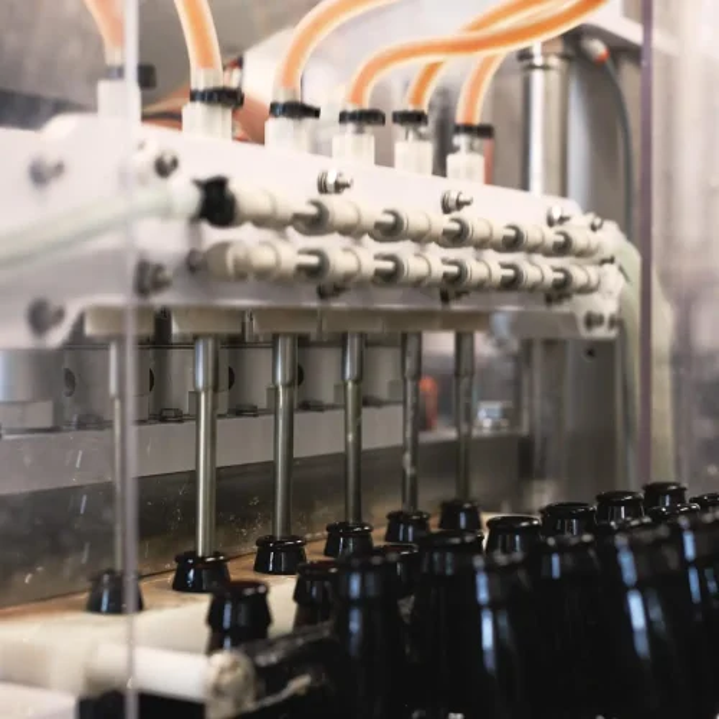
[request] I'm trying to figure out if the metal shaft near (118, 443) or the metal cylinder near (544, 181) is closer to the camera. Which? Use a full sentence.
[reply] Between the metal shaft near (118, 443) and the metal cylinder near (544, 181), the one that comes first in depth is the metal shaft.
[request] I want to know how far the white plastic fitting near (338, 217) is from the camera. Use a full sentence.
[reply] The range from the camera to the white plastic fitting near (338, 217) is 1006 mm.
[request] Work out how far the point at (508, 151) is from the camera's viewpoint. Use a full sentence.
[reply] Along the camera's viewing axis, the point at (508, 151) is 1455 mm out.
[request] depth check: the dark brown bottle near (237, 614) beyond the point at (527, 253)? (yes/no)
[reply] No
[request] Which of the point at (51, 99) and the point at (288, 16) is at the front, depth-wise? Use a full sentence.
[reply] Measured from the camera, the closer of the point at (51, 99) and the point at (288, 16) is the point at (51, 99).
